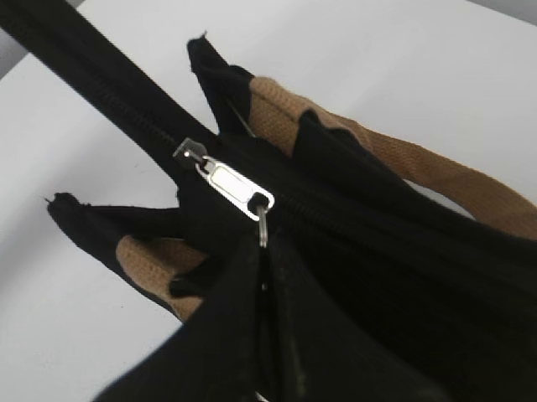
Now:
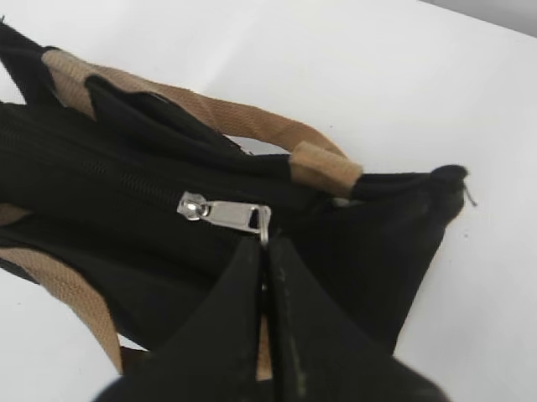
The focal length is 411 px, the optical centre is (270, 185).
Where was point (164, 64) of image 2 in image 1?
[295, 86]
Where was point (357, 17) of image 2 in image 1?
[523, 57]
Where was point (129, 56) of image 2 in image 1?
[259, 73]
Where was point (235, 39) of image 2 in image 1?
[375, 67]
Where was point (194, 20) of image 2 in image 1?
[331, 43]
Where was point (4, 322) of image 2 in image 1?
[98, 327]
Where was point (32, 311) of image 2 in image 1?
[128, 320]
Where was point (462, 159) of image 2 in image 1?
out of view
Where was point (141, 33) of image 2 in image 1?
[273, 52]
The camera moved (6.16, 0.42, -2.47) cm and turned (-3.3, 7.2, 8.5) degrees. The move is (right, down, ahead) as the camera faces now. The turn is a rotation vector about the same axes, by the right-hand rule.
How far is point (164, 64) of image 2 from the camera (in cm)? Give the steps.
Same point in image 1: (295, 86)
Lens distortion: small
Without the rotation = (295, 86) rotated by (3.3, -7.2, -8.5) degrees = (226, 62)
Disparity in x = 226 - 164 = 62 px
Pixels from centre = 226 - 270 = -44 px
Depth = (focal length · move right - pixels from centre · move ahead) / disparity = (411 · 6.16 - (-44) · (-2.47)) / 62 = (2531.76 - 108.68) / 62 = 2423.08 / 62 = 39.1 cm
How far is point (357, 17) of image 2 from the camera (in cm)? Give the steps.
Same point in image 1: (523, 57)
Lens distortion: small
Without the rotation = (523, 57) rotated by (3.3, -7.2, -8.5) degrees = (439, 8)
Disparity in x = 439 - 357 = 82 px
Pixels from centre = 439 - 270 = 169 px
Depth = (focal length · move right - pixels from centre · move ahead) / disparity = (411 · 6.16 - 169 · (-2.47)) / 82 = (2531.76 - (-417.43)) / 82 = 2949.19 / 82 = 36.0 cm
